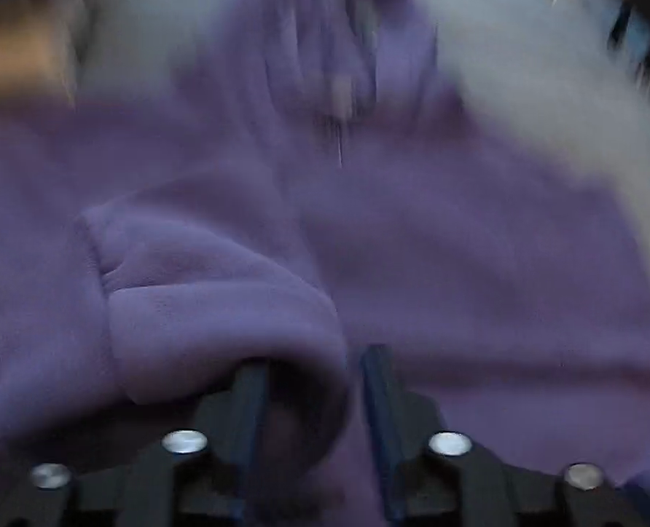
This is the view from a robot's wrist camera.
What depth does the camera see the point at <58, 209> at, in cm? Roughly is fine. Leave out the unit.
19
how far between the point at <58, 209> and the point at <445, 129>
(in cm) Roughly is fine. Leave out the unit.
27
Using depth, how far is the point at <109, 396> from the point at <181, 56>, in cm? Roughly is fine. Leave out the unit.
27
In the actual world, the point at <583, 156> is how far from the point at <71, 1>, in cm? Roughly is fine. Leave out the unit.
46
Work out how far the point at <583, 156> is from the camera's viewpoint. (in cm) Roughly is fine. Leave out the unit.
39
